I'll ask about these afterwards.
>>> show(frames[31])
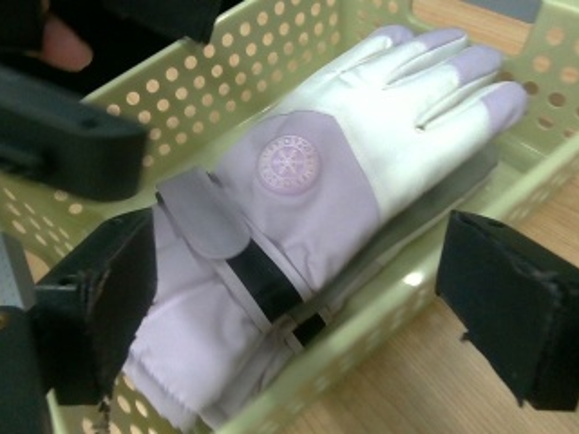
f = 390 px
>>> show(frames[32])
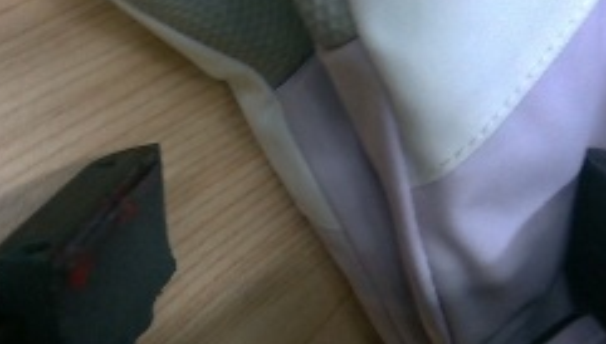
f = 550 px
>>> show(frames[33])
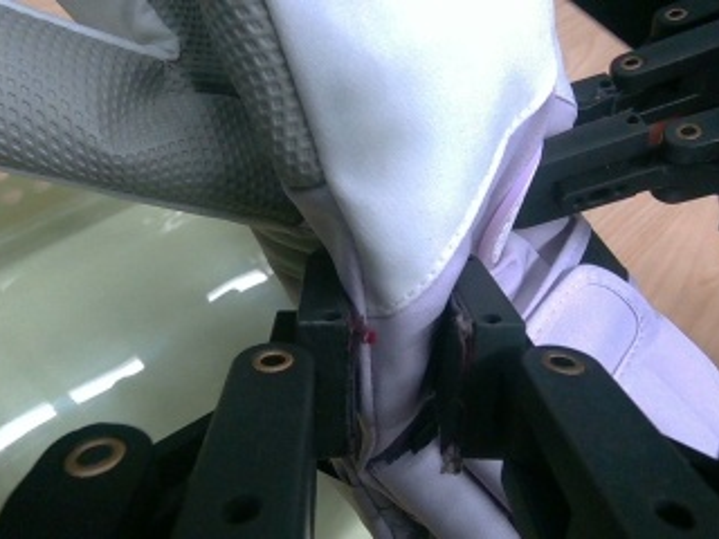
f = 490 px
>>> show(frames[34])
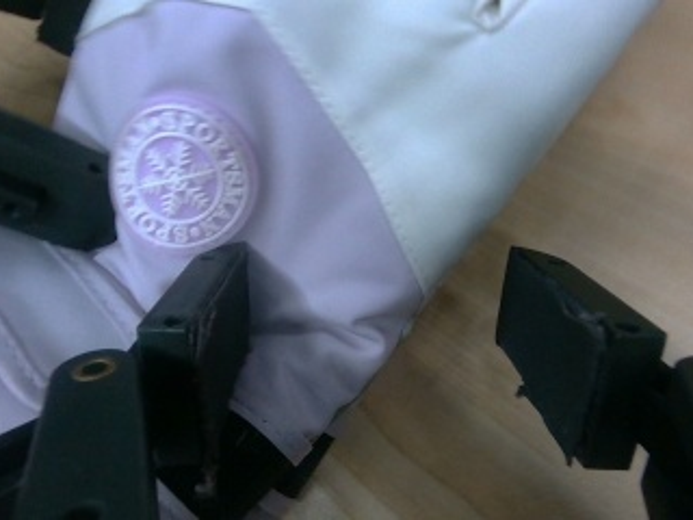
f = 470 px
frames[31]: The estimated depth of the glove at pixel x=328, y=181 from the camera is 184 mm.
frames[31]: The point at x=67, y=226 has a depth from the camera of 253 mm.
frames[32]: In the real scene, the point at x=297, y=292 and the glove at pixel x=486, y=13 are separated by 67 mm, point to point.
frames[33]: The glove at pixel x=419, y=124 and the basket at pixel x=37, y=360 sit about 252 mm from each other.
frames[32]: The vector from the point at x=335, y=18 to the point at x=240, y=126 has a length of 53 mm.
